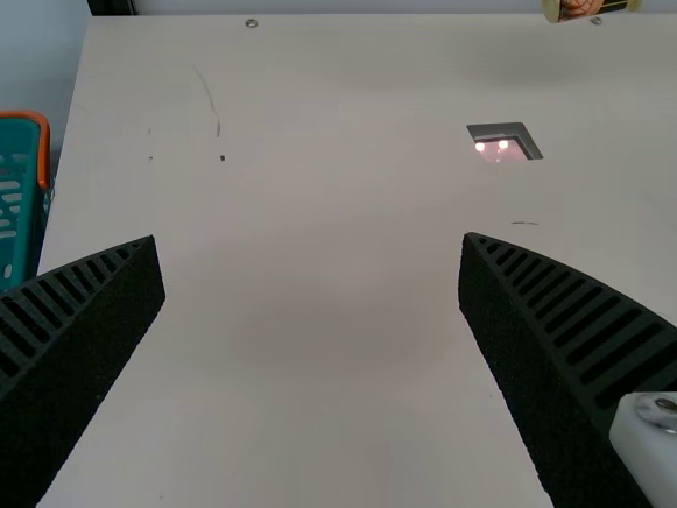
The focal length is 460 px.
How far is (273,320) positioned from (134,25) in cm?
37.2

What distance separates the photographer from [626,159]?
43.5 centimetres

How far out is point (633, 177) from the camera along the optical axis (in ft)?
1.38

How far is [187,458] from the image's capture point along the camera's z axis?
0.26m

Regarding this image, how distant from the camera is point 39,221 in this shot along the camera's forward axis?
371mm

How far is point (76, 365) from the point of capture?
3.43 inches

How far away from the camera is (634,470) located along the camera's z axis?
2.42 inches

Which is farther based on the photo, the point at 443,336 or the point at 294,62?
the point at 294,62

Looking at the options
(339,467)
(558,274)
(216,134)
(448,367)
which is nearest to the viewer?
(558,274)

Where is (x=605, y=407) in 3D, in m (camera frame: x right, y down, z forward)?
(0.043, 0.024, 0.072)

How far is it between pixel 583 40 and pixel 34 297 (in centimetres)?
64.3

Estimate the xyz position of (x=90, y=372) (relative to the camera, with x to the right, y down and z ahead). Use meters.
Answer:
(-0.050, 0.024, 0.092)

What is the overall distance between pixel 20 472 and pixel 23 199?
1.215ft

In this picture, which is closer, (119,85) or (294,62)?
(119,85)

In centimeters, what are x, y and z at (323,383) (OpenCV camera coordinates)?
(-1.0, 8.2, 28.9)

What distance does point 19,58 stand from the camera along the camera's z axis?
531 mm

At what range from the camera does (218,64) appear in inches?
17.65

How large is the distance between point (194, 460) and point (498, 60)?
49.3cm

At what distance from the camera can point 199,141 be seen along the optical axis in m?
0.39

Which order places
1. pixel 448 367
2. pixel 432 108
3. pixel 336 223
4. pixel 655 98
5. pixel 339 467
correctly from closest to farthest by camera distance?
pixel 339 467 < pixel 448 367 < pixel 336 223 < pixel 432 108 < pixel 655 98

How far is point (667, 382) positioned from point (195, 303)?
281 mm

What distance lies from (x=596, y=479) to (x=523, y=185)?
1.206 ft

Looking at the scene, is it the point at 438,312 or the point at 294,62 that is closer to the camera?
the point at 438,312
